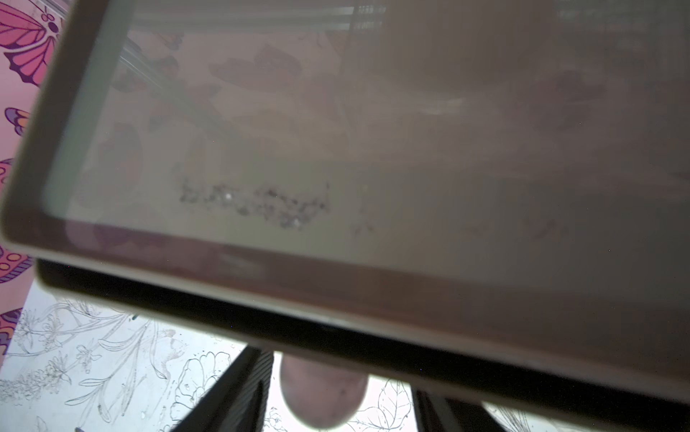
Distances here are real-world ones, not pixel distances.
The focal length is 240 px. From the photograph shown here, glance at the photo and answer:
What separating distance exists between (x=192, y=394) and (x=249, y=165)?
0.328 m

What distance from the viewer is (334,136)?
0.198 ft

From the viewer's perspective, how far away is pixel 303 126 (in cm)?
6.2

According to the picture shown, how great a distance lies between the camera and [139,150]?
2.82 inches

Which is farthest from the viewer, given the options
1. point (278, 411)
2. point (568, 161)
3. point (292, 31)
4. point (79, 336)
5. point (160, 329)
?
point (79, 336)

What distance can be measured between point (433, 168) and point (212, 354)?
1.063 feet

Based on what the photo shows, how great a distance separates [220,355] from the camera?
0.276 m

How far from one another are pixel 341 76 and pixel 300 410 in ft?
0.284

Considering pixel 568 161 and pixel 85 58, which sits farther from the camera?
pixel 85 58

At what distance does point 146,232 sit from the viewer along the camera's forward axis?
6.5cm

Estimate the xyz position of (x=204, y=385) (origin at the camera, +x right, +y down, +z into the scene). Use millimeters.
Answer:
(-153, 183, 274)

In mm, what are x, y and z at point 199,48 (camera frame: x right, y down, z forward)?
(-43, -47, 74)

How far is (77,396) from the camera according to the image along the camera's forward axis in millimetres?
313

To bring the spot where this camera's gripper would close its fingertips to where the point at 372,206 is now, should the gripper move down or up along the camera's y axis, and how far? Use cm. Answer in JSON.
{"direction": "up", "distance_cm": 5.2}

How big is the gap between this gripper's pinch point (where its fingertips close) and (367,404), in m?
0.184

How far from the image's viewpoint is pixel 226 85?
0.070 m

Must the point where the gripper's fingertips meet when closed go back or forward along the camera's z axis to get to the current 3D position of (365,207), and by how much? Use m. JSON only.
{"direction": "back", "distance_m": 0.041}

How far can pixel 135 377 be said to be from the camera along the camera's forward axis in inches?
11.72

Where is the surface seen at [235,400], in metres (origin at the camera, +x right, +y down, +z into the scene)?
(-0.026, 0.045, 0.061)

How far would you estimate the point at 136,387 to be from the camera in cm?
29.5

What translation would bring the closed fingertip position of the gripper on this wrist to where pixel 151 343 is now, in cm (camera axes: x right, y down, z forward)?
(-23.5, 10.1, 20.6)

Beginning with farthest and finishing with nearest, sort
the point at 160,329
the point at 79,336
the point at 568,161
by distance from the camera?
the point at 79,336 > the point at 160,329 > the point at 568,161

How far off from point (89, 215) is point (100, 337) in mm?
384

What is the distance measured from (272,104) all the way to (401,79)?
1.34 inches

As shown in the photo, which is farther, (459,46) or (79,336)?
(79,336)

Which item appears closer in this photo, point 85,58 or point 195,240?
point 195,240
